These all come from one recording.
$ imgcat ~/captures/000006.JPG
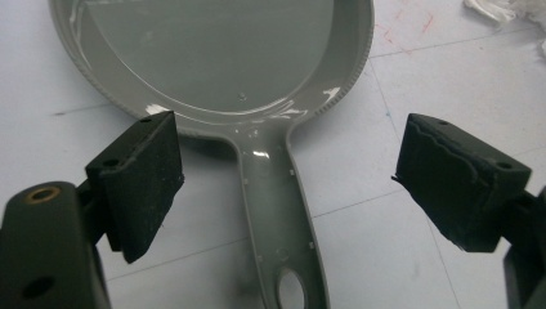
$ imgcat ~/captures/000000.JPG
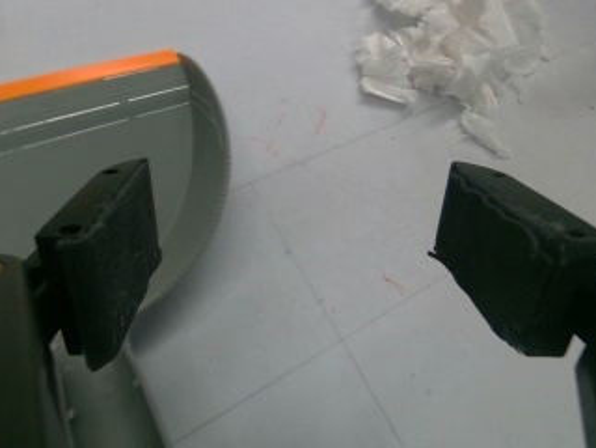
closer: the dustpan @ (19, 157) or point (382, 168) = The dustpan @ (19, 157).
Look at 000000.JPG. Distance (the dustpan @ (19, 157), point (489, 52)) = 0.261 m.
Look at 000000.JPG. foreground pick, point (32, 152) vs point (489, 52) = Point (32, 152).
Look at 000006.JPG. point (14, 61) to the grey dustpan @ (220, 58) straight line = 0.111 m.
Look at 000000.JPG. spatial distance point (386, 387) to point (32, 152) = 0.204 m.
